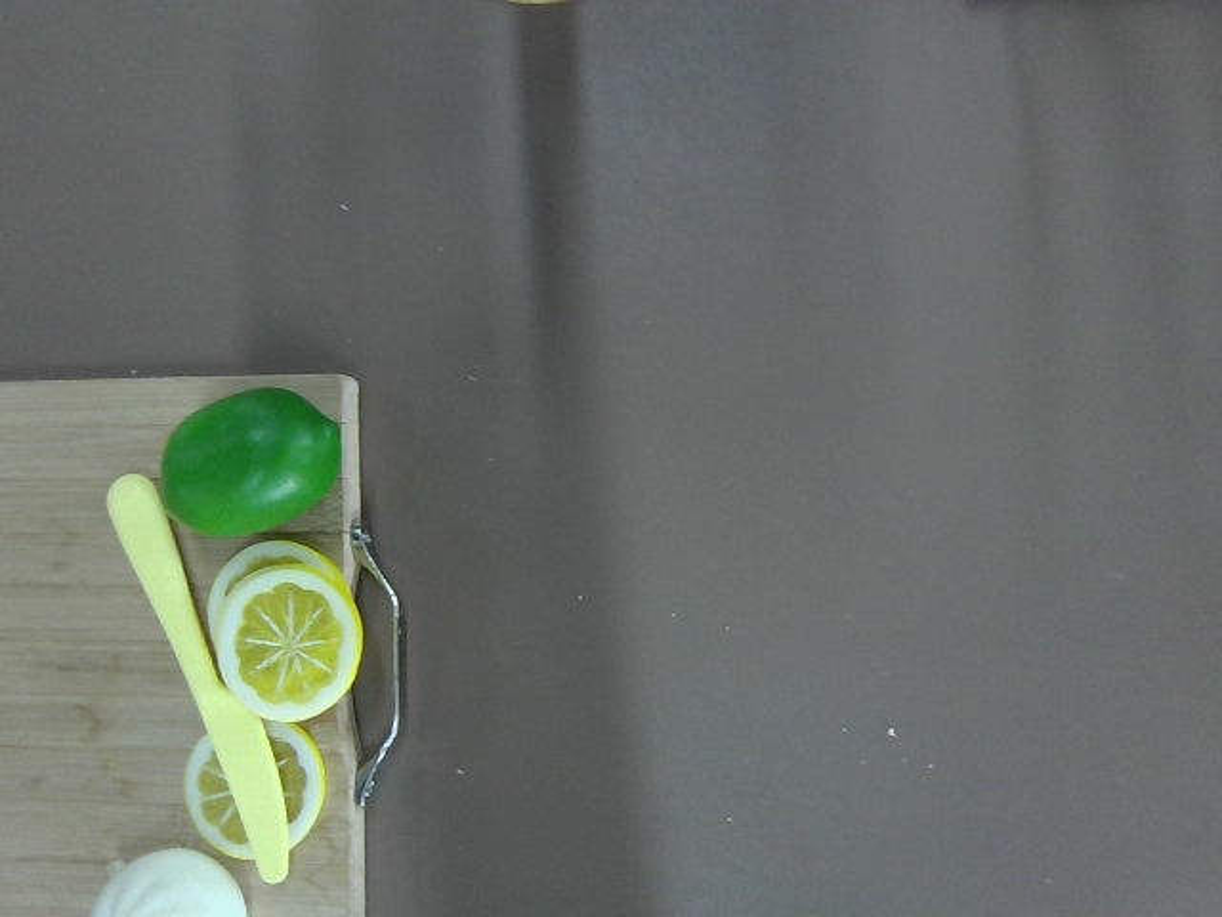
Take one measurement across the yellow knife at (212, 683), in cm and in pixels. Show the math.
Real size: about 16.8 cm
Edges: (126, 477), (288, 862)
Apparent size = sqrt((288 - 126)^2 + (862 - 477)^2) = 418 px
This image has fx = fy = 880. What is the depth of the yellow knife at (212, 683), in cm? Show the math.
Depth = focal length * real size / apparent size = 880 * 16.8 / 418 = 35.4 cm
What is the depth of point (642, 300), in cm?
36.5
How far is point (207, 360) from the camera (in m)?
0.381
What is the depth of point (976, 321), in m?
0.354
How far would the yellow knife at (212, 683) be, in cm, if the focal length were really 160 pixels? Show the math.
Depth = focal length * real size / apparent size = 160 * 16.8 / 418 = 6.4 cm
